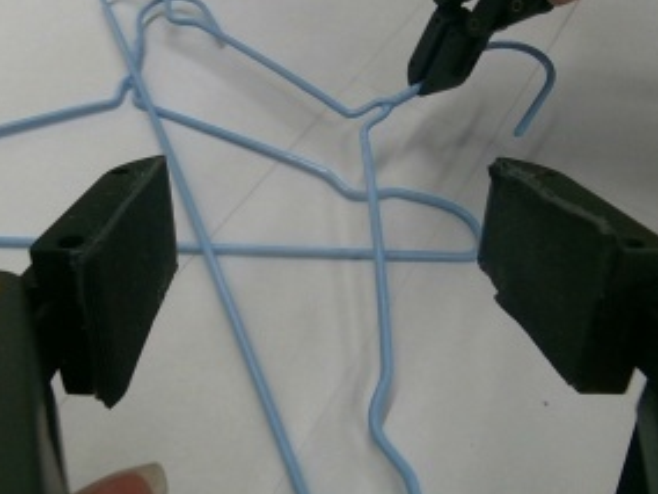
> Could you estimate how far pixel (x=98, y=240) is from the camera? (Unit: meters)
0.075
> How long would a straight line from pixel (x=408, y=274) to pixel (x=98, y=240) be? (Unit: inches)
7.2
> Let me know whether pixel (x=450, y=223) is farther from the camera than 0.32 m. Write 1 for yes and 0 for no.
0
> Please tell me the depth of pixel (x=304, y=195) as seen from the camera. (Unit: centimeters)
26.3
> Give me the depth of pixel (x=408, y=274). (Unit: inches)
9.5
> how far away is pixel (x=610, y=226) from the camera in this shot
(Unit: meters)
0.083
